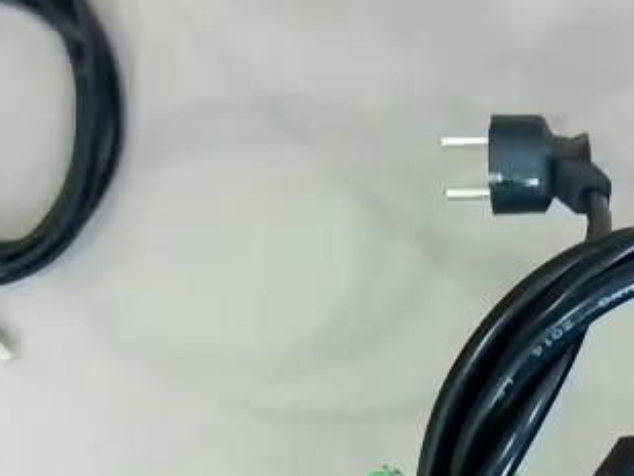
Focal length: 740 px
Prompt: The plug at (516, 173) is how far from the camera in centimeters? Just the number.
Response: 24.1

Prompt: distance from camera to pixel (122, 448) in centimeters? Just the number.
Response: 35.5

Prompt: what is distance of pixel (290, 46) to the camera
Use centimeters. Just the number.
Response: 28.2

